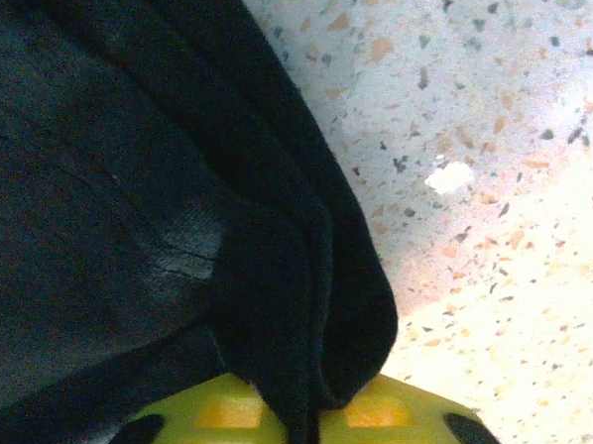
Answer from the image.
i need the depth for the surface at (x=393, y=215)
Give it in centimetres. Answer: 8.7
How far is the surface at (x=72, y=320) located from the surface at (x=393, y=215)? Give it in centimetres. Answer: 7.8
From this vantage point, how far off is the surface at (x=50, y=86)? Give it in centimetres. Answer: 7.0
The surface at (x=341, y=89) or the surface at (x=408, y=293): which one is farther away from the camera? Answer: surface at (x=408, y=293)
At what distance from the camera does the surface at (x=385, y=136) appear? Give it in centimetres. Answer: 7.9
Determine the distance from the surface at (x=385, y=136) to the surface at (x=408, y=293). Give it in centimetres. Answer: 4.1
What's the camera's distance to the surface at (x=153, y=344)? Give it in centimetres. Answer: 9.5
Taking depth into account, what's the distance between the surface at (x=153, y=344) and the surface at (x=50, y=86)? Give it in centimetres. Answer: 6.1
